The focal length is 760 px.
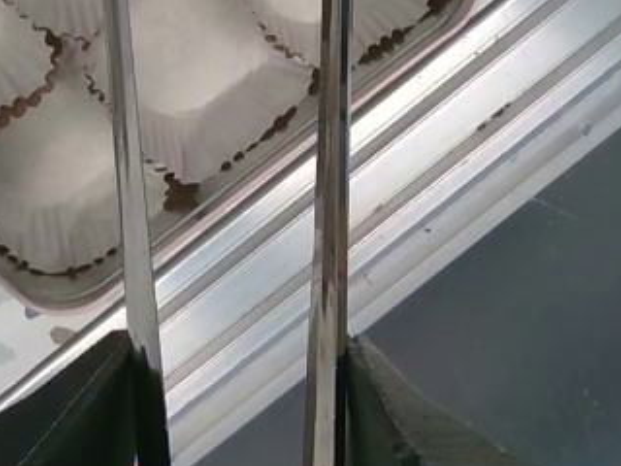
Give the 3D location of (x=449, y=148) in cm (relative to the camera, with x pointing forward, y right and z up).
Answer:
(33.2, 6.0, 3.7)

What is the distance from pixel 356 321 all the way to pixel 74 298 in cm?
14.0

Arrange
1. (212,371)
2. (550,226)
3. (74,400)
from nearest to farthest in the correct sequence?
(74,400) → (212,371) → (550,226)

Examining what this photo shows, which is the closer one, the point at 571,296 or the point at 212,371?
the point at 212,371

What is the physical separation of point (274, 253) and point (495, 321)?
0.412 feet

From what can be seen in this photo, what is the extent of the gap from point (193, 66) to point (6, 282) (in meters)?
0.097

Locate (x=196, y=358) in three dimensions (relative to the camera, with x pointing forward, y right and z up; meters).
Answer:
(0.332, -0.050, -0.055)

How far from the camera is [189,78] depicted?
26.7cm

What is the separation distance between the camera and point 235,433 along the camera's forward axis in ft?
1.167

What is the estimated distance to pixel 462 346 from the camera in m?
0.379

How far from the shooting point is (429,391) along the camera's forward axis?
38.4 centimetres

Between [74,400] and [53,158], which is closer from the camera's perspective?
[74,400]

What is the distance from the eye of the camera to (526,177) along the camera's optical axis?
1.149 feet

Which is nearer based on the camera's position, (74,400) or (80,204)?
(74,400)

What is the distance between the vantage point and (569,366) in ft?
1.345

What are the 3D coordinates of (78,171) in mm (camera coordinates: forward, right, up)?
(264, -82, 22)

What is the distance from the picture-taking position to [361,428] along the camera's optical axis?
10.6 cm

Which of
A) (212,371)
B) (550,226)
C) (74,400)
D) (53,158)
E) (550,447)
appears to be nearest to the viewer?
(74,400)

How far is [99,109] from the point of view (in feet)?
0.830

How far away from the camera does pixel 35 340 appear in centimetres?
30.4

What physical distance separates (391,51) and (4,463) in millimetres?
213

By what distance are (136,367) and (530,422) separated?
0.331m

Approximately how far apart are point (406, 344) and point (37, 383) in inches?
6.67
